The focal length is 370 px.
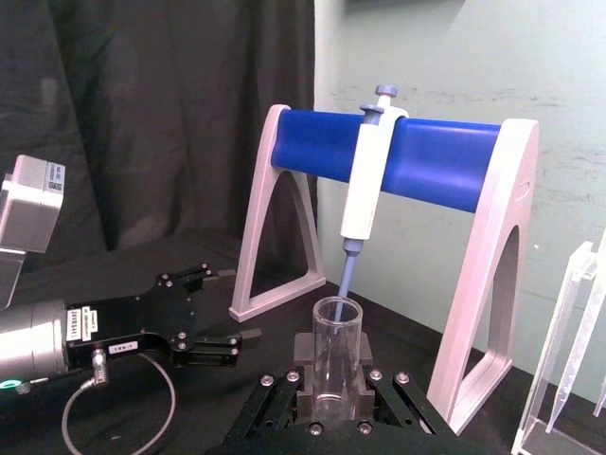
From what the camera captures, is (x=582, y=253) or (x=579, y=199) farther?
(x=579, y=199)

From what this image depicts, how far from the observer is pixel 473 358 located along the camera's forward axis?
1.441 feet

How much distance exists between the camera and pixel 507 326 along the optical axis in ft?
1.213

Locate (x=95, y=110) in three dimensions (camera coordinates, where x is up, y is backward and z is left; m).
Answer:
(0.193, -0.608, 0.341)

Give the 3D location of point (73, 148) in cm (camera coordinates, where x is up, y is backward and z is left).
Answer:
(12.9, -59.6, 37.0)

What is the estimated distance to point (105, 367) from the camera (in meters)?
0.277

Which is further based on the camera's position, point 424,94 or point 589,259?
point 424,94

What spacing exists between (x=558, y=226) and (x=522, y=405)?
357 mm

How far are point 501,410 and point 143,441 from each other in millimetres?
340

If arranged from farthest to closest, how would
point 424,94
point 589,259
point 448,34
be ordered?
point 424,94, point 448,34, point 589,259

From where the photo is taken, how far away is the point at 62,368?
10.61 inches

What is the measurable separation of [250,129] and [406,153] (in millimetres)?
514

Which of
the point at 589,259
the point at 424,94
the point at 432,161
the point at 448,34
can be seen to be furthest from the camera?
the point at 424,94

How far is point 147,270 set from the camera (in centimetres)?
63.0

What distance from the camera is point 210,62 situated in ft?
2.306

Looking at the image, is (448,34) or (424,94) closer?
(448,34)

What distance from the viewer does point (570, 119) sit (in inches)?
22.00

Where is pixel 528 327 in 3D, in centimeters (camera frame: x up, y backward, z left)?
(-18.6, -69.3, -42.4)

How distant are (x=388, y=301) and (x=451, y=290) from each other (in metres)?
0.173

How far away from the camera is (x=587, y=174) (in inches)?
22.15

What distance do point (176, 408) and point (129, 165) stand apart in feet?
1.519

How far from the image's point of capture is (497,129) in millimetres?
278

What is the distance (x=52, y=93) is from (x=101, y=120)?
0.079 meters
